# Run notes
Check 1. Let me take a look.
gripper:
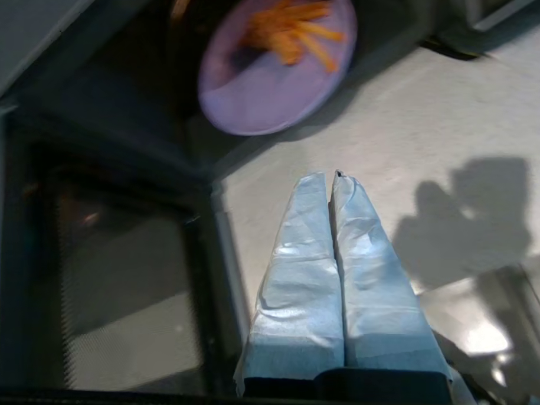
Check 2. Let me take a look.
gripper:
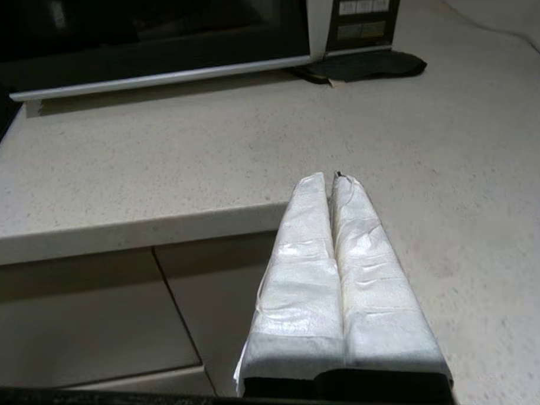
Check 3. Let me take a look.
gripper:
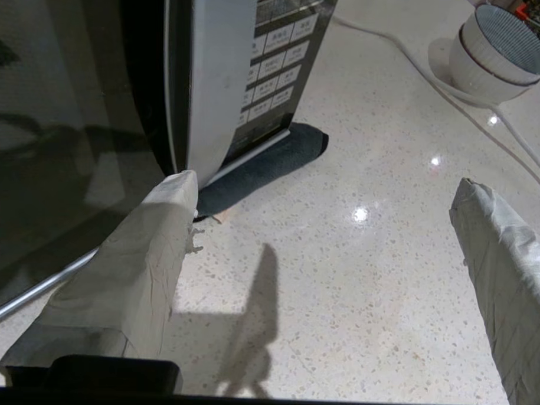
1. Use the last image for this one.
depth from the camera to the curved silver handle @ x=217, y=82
18.1 cm
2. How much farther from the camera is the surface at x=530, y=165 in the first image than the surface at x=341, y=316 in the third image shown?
4.6 cm
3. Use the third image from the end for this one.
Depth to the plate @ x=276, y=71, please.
45.8 cm
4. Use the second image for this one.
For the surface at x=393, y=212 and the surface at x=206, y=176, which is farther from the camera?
the surface at x=206, y=176
